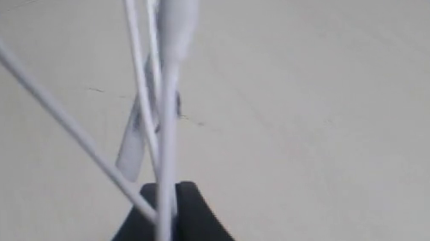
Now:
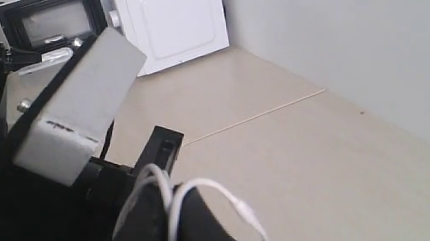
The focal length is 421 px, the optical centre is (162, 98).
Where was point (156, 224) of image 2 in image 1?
on the gripper
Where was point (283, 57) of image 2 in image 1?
out of view
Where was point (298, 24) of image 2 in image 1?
out of view
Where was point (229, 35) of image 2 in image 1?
out of view
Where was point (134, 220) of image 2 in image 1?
on the gripper
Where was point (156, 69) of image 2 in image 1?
out of view
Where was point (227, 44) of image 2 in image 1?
out of view
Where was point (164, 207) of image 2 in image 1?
on the gripper
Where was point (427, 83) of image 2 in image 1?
out of view
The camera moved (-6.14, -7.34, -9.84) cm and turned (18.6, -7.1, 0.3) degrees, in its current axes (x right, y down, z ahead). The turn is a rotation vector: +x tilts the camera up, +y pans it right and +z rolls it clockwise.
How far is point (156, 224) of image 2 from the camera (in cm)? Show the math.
Match in image 1: it moves with the camera, so can't triangulate
Estimated depth ≈ 9.3 cm
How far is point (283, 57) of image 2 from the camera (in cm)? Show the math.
Match in image 1: out of view, so can't triangulate
Estimated depth ≈ 104.1 cm
